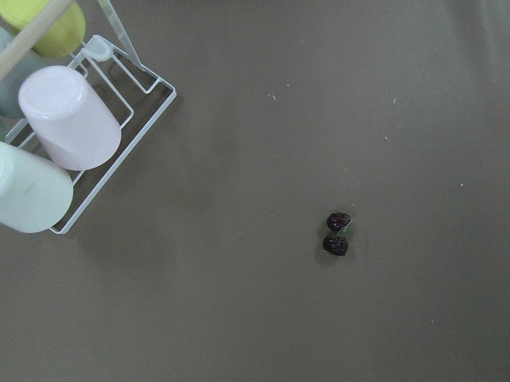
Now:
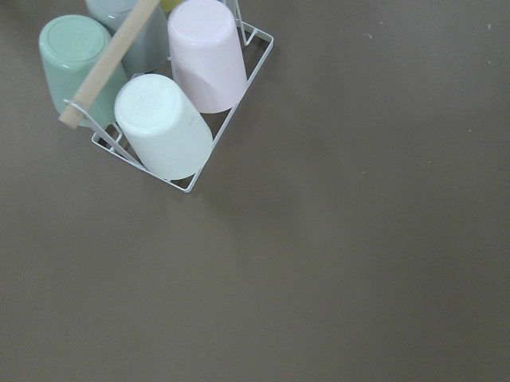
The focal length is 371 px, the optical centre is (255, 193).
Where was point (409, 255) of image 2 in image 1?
[273, 323]
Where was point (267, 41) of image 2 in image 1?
[170, 90]
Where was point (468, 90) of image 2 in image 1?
[360, 164]
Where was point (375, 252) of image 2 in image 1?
[240, 316]
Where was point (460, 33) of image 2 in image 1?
[364, 104]
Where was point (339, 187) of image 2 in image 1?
[216, 247]
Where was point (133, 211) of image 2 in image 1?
[7, 247]
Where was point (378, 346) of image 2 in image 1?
out of view
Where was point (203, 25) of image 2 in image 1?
[49, 96]
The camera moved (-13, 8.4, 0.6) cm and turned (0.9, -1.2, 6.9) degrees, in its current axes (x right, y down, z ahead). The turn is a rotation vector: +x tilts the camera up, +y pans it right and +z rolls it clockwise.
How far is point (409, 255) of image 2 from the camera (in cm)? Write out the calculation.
Match in image 1: (273, 323)
Lens distortion: small
Without the rotation = (273, 323) rotated by (-0.9, 1.2, -6.9) degrees = (297, 326)
Parallax in x = 297 − 409 = -112 px
Pixels from centre = 297 − 255 = 42 px
Depth = (focal length × move right − pixels from centre × move ahead) ÷ parallax = (371 × (-13) − 42 × 0.6) ÷ (-112) = (-4823 − 25.2) ÷ (-112) = -4848.2 ÷ (-112) = 43.3 cm
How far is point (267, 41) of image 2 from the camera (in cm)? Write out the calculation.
Match in image 1: (170, 90)
Lens distortion: small
Without the rotation = (170, 90) rotated by (-0.9, 1.2, -6.9) degrees = (167, 107)
Parallax in x = 167 − 267 = -100 px
Pixels from centre = 167 − 255 = -88 px
Depth = (focal length × move right − pixels from centre × move ahead) ÷ parallax = (371 × (-13) − (-88) × 0.6) ÷ (-100) = (-4823 − (-52.8)) ÷ (-100) = -4770.2 ÷ (-100) = 47.7 cm
